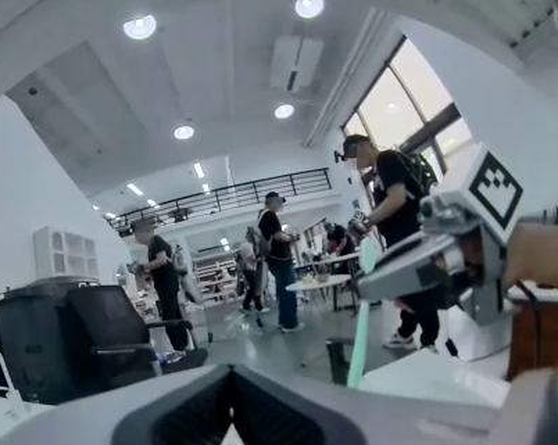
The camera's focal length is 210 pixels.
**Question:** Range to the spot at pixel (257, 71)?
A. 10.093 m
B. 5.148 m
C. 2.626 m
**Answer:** B

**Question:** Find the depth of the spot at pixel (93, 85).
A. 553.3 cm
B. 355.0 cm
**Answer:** B

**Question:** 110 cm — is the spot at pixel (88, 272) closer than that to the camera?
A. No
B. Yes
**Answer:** A

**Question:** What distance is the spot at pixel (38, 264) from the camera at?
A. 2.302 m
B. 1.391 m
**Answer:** B

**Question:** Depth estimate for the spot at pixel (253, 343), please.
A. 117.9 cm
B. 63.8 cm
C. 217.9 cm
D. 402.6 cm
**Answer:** C

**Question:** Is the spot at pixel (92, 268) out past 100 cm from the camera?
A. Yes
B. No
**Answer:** A

